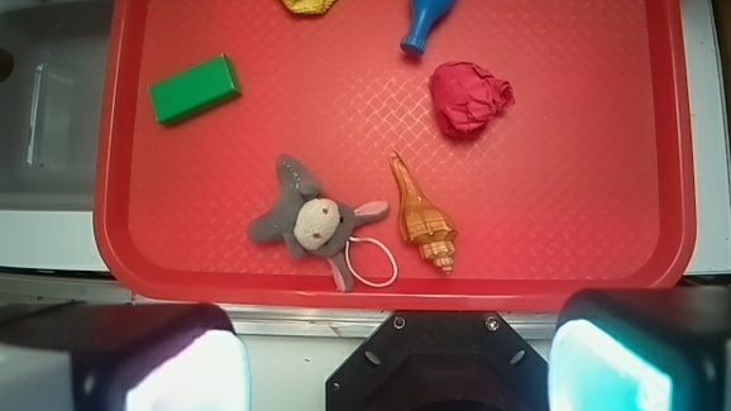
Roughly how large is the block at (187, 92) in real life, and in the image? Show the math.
Physical span ≈ 6.7 cm
Opposite edges: (151, 109), (234, 72)
Span in pixels = √((234 − 151)² + (109 − 72)²) = 91 px
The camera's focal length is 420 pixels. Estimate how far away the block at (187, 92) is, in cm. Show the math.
Depth = focal length × physical span / span in pixels = 420 × 6.7 / 91 = 30.9 cm
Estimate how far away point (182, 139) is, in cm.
30.8
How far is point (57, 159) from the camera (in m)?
0.32
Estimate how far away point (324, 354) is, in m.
0.29
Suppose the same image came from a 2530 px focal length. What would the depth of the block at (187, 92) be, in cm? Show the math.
Depth = focal length × physical span / span in pixels = 2530 × 6.7 / 91 = 186.3 cm
